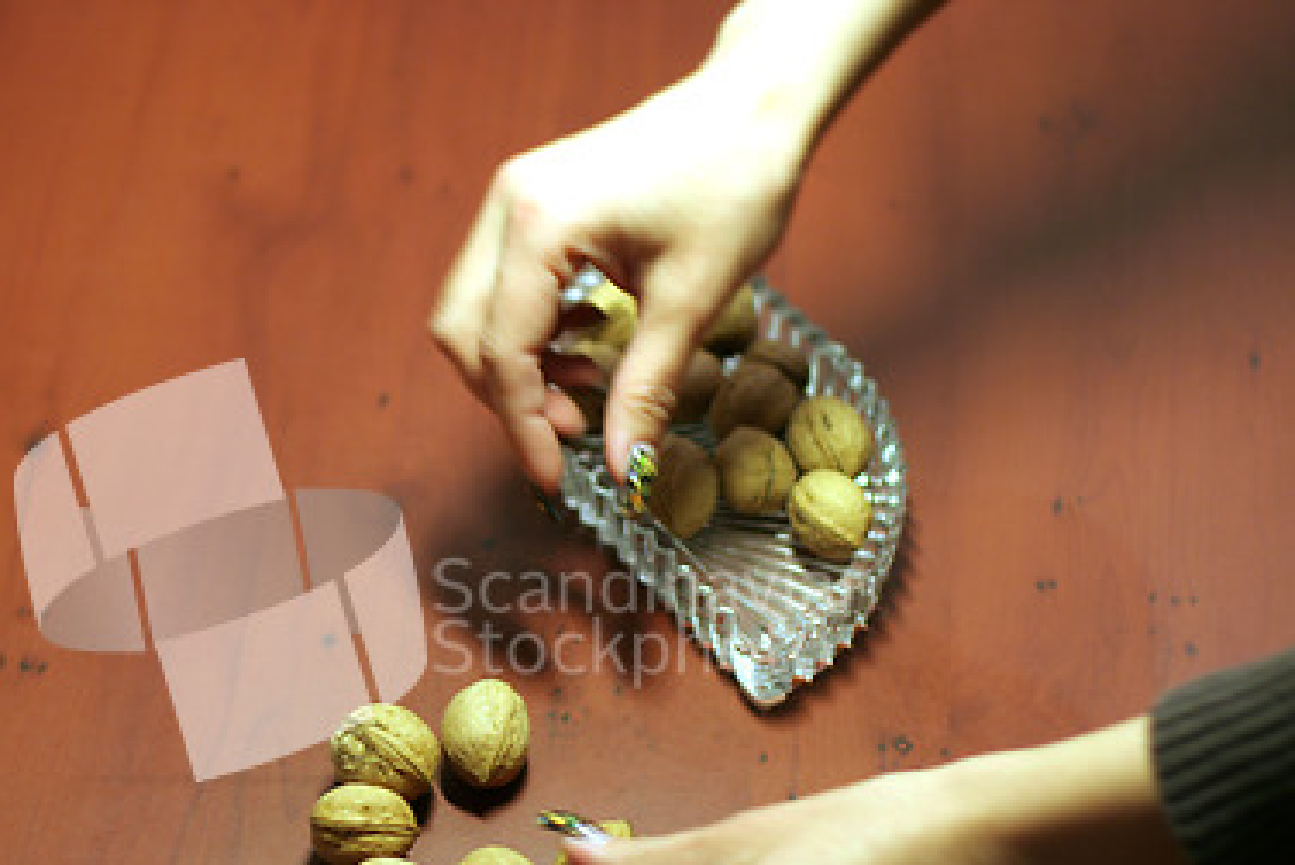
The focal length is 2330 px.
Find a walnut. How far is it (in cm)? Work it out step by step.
Location: (387, 749)
Edge pixels: (332, 735), (439, 763)
Size in the image = √((439 − 332)² + (763 − 735)²) = 111 px
Physical size ≈ 3.7 cm
Distance from the camera = focal length × physical size / size in the image = 2330 × 3.7 / 111 = 77.7 cm
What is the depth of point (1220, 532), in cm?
82.9
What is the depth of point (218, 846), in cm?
79.3
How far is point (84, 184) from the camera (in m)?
0.977
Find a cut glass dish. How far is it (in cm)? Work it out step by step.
Location: (759, 556)
Edge pixels: (752, 701), (766, 284)
Size in the image = √((766 − 752)² + (701 − 284)²) = 417 px
Physical size ≈ 14.6 cm
Distance from the camera = focal length × physical size / size in the image = 2330 × 14.6 / 417 = 81.6 cm
